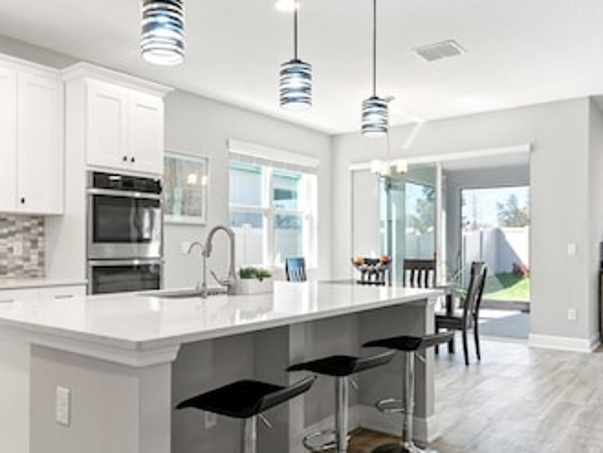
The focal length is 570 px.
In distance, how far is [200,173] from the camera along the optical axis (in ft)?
20.3

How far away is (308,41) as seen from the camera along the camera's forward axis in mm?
4690

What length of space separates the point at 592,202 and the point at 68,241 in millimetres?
5513

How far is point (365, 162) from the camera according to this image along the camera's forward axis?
26.7ft

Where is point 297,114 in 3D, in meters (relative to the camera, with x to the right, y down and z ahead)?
(-0.06, -1.33, 7.13)

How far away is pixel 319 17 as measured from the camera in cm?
423

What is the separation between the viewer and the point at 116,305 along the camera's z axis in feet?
7.75

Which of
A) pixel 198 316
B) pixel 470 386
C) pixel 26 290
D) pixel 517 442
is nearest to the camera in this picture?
pixel 198 316

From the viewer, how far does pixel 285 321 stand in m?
2.07

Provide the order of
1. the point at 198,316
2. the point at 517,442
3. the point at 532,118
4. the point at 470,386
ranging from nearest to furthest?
the point at 198,316
the point at 517,442
the point at 470,386
the point at 532,118

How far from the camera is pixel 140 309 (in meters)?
2.24

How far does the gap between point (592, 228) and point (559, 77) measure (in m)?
1.81

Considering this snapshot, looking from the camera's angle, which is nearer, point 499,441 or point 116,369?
point 116,369

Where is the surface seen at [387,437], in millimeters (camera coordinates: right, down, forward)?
(528, 1309, 3436)

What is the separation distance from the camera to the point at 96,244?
14.5 ft

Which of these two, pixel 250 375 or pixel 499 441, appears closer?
pixel 250 375

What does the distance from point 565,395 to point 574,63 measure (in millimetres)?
2902

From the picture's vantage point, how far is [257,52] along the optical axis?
4.92m

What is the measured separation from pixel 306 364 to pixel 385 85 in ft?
13.4

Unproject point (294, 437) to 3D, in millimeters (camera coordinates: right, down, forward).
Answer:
(-38, 1006, 2623)

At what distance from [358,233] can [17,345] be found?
6386 mm

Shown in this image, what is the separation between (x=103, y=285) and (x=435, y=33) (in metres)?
3.23

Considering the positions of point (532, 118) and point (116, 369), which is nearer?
point (116, 369)
